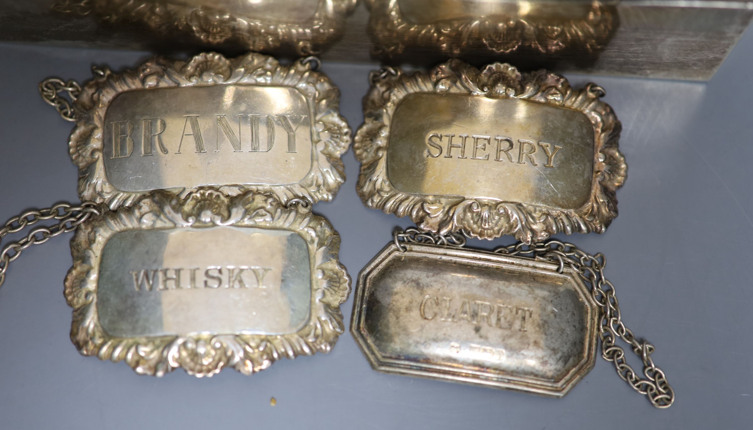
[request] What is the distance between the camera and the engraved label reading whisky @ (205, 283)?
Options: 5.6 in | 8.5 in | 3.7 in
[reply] 5.6 in
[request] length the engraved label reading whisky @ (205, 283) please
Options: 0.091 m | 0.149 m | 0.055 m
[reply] 0.055 m
